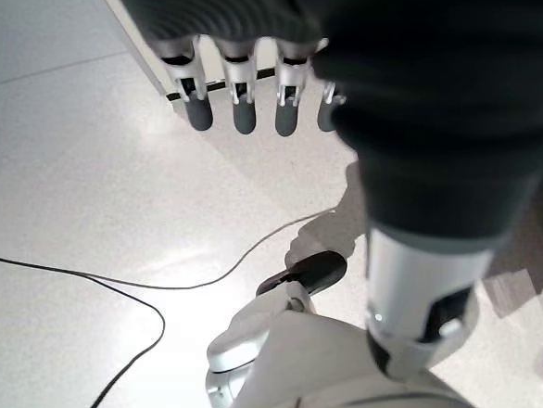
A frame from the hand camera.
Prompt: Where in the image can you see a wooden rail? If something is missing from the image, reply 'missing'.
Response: missing

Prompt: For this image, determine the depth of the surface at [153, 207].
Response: 668 millimeters

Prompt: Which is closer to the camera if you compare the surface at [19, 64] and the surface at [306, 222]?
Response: the surface at [306, 222]

